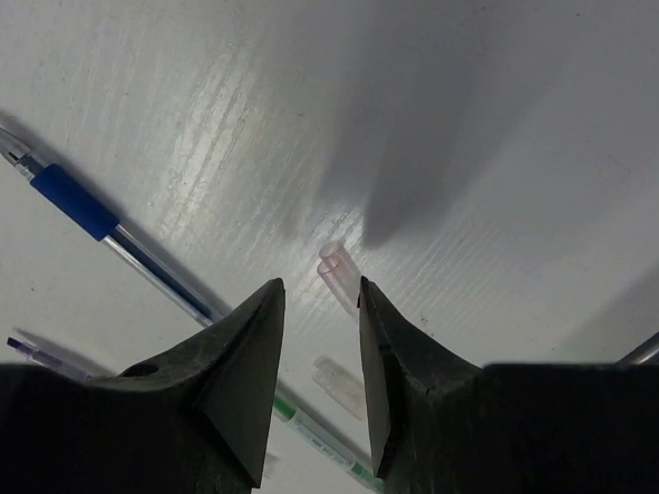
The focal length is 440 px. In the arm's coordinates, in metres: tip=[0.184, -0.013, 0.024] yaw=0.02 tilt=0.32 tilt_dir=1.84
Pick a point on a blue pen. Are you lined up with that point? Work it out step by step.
Blue pen: at (50, 178)
Spot straight below the gripper: (326, 259)
Gap right in the image ≈ -0.091 m
Gap up in the image ≈ 0.035 m
Image right, in the arm's axes = (cos(yaw), sin(yaw)) = (cos(0.02), sin(0.02)) = (1.000, 0.020)
Image up, in the arm's axes = (-sin(yaw), cos(yaw)) = (-0.020, 1.000)
Move = gap right · image right + gap up · image up = -0.091 · (1.000, 0.020) + 0.035 · (-0.020, 1.000) = (-0.092, 0.033) m
Goal = tip + move = (0.184, -0.013) + (-0.092, 0.033) = (0.092, 0.020) m
Length of the move = √((-0.092)² + 0.033²) = 0.098 m
Lined up (within 0.02 m)? 0.098 ≥ 0.02, so no
